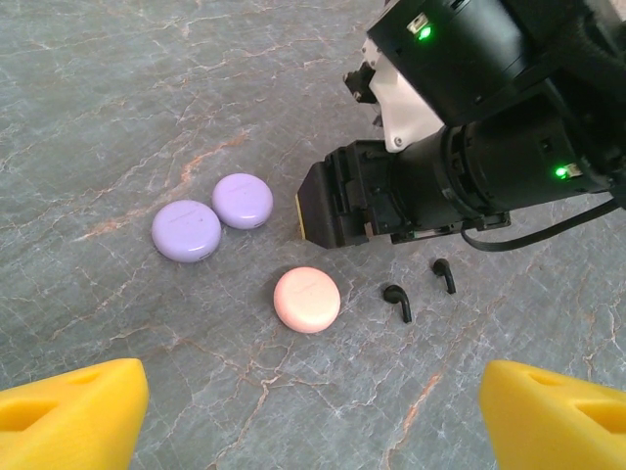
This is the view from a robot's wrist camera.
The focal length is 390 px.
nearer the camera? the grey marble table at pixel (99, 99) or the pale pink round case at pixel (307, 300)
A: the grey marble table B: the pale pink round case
B
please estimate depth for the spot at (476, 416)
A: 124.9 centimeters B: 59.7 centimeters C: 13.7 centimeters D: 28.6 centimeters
D
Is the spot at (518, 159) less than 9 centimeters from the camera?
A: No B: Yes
A
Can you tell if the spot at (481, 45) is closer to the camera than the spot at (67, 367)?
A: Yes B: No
A
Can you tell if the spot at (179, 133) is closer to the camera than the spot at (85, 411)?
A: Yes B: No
B
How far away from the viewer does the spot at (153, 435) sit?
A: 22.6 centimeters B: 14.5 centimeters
A
